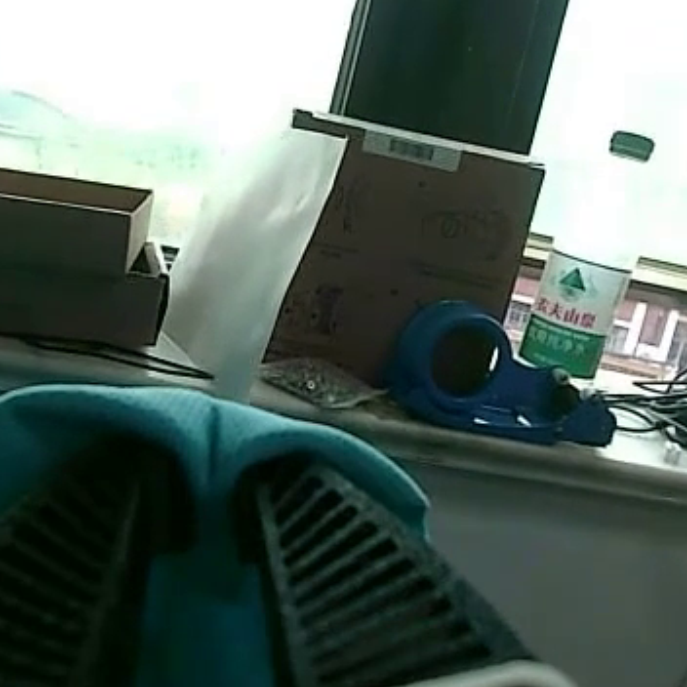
> how long the bottle at 594,252 is?
A. 6.4 inches
B. 13.1 inches
C. 9.2 inches
D. 18.6 inches
A
> What distance is the blue tape dispenser at 520,403 from the camera at?
A. 15.6 inches
B. 22.9 inches
B
> Depth to the bottle at 594,252, please.
A. 23.4 inches
B. 48.4 inches
A
